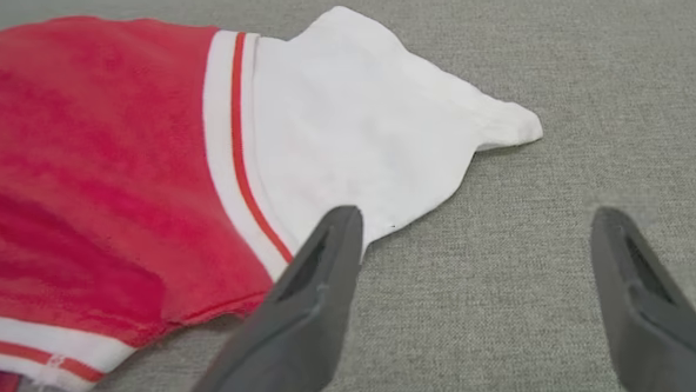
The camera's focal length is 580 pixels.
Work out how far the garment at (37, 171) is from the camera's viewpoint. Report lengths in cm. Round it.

20 cm

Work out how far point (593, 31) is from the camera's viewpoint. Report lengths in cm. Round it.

29 cm

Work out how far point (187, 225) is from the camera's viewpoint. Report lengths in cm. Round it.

21 cm

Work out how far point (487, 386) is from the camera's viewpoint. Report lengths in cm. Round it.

18 cm

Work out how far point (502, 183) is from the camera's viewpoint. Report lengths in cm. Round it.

22 cm

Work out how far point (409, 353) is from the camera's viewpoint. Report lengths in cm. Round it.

19 cm

